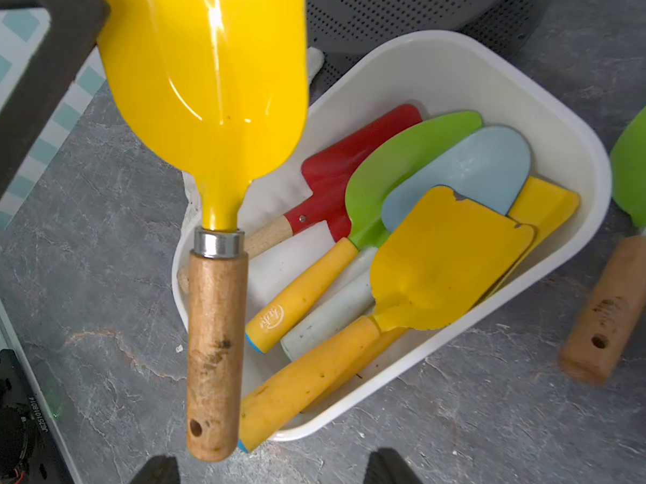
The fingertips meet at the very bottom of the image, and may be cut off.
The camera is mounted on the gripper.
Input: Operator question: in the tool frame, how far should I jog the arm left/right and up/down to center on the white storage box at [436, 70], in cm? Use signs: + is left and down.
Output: (-10.4, -9.5)
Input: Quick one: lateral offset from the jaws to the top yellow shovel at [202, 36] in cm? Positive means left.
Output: +2.1
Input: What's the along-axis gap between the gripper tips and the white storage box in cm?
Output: 20.3
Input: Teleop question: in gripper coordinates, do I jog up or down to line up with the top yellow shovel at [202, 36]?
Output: up
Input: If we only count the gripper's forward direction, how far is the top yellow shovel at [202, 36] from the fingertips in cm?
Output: 6.0
